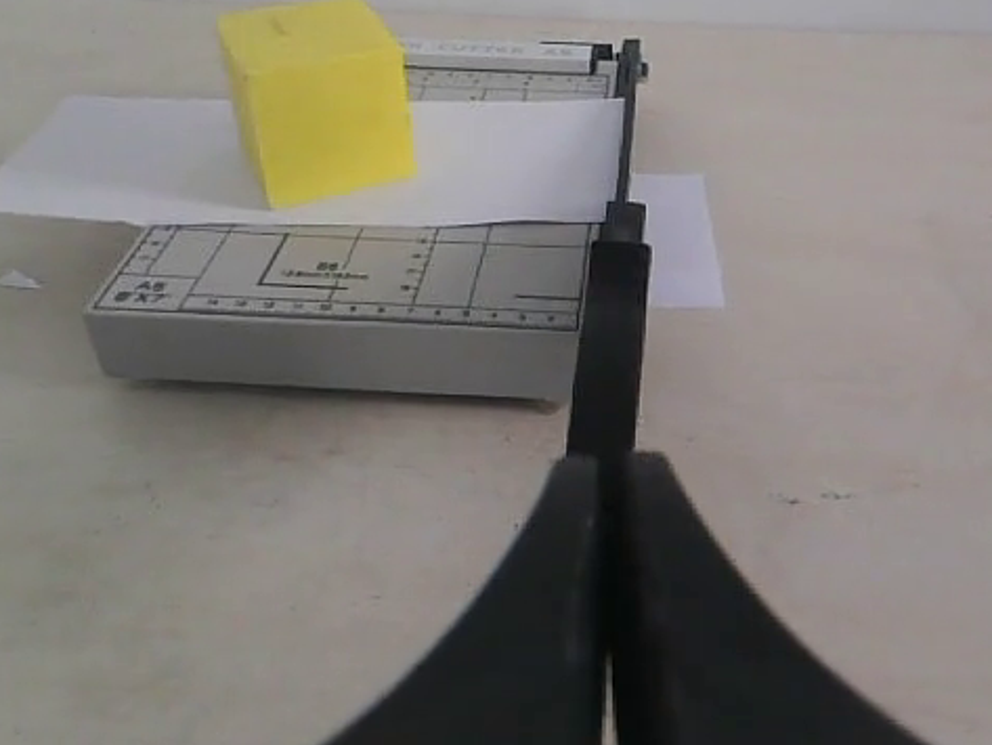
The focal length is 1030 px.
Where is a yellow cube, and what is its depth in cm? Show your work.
Pixel: (313, 66)
Endpoints: (302, 3), (342, 194)
Size in the image = √((342 - 302)² + (194 - 3)²) = 195 px
Real size ≈ 8.2 cm
Distance from the camera = focal length × real size / size in the image = 1030 × 8.2 / 195 = 43.3 cm
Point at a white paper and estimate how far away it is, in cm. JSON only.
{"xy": [686, 269], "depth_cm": 45.2}
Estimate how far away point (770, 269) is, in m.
0.452
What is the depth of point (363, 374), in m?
0.373
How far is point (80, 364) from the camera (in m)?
0.401
